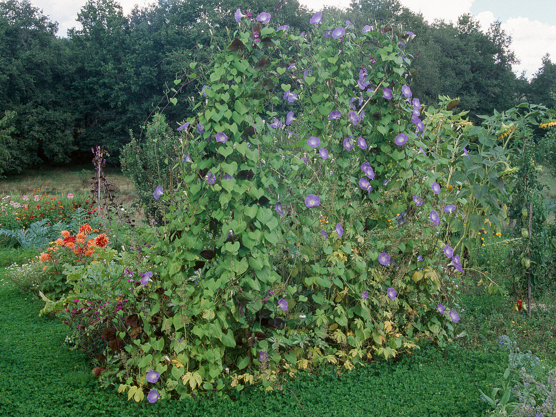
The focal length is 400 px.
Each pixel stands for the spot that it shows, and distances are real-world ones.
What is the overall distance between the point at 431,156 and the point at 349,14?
20034 mm

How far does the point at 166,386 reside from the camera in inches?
90.6

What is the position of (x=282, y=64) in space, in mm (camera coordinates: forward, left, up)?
(2683, -32, 957)

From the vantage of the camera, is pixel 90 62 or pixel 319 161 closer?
pixel 319 161

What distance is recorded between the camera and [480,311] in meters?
3.61

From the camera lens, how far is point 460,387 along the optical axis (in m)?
2.40

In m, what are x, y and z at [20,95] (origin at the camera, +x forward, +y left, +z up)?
(22.94, 14.57, 6.41)

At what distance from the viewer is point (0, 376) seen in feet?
8.13

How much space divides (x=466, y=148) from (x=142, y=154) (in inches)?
222

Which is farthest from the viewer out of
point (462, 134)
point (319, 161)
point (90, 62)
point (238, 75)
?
point (90, 62)

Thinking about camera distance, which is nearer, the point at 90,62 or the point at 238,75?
the point at 238,75

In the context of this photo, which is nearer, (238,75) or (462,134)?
(238,75)

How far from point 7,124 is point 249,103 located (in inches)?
918

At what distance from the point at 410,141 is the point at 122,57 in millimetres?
25482

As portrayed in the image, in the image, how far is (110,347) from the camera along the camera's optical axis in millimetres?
2455

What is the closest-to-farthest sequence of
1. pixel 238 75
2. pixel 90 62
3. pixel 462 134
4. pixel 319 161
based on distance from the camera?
pixel 238 75, pixel 319 161, pixel 462 134, pixel 90 62

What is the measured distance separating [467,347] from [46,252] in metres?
4.38

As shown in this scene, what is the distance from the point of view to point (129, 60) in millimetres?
24061

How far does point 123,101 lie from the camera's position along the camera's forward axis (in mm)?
24266

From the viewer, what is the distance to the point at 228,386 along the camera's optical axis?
2.39 meters

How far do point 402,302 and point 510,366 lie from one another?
0.78 metres

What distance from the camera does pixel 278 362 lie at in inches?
99.3

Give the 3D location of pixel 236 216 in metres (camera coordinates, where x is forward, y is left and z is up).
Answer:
(2.23, 0.23, -0.04)
